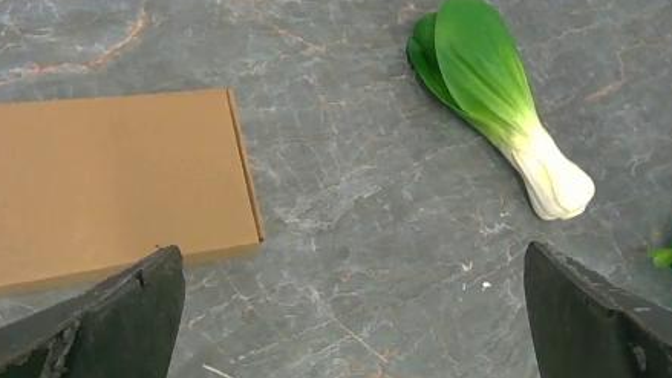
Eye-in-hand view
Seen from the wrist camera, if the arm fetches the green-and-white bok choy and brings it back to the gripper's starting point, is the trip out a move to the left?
No
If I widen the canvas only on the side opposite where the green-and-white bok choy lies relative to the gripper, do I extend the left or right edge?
Left
